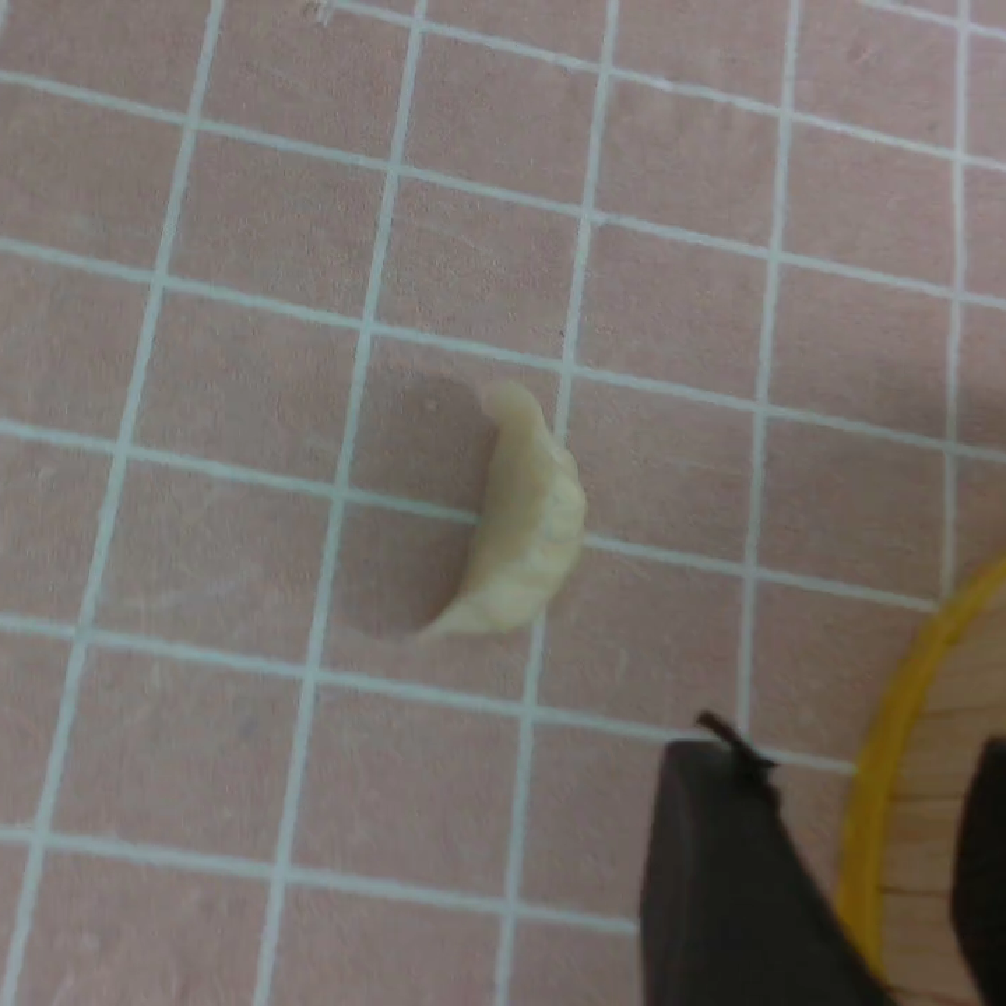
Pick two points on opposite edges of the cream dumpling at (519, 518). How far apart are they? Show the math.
Actual span ≈ 5.2 cm
Edge pixels: (493, 632), (543, 415)
Span in pixels = sqrt((543 - 493)^2 + (632 - 415)^2) = 223 px
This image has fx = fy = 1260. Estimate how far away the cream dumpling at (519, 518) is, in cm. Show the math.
Distance from the camera = focal length * actual span / span in pixels = 1260 * 5.2 / 223 = 29.4 cm
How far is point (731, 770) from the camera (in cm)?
10.7
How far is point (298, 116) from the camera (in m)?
0.303
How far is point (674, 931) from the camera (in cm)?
10.0
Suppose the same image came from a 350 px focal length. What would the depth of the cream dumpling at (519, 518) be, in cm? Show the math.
Distance from the camera = focal length * actual span / span in pixels = 350 * 5.2 / 223 = 8.2 cm
